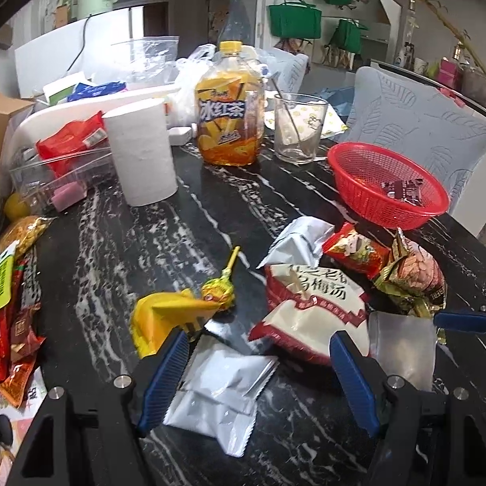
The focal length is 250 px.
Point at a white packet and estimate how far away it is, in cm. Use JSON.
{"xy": [298, 244], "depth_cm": 21.0}
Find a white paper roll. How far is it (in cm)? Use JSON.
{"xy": [137, 127], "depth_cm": 21.1}
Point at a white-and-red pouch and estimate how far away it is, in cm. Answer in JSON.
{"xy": [312, 304], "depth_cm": 15.7}
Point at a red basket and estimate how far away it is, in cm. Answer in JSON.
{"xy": [361, 165], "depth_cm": 33.8}
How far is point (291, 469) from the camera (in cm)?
12.3
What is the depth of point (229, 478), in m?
0.118
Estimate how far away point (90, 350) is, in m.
0.167
